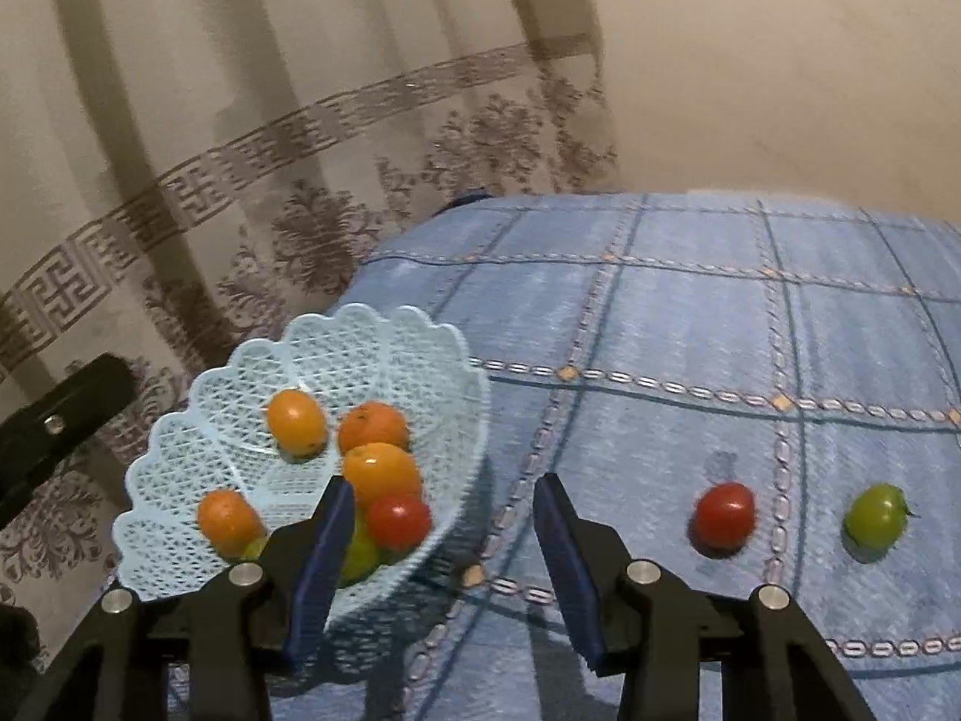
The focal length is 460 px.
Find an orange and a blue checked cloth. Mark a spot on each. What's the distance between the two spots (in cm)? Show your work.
Orange: pixel (375, 419), depth ≈ 23.1 cm
Blue checked cloth: pixel (663, 346), depth ≈ 25.0 cm
Offset across the image ≈ 17.1 cm
Depth offset = 25.0 - 23.1 = 1.9 cm
Straight-line distance = √(offset across the image² + depth offset²) = √(17.1² + 1.9²) = 17.2 cm
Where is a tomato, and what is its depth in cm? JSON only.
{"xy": [400, 520], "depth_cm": 18.0}
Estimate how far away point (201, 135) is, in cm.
27.7
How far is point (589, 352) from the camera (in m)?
0.265
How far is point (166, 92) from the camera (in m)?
0.242
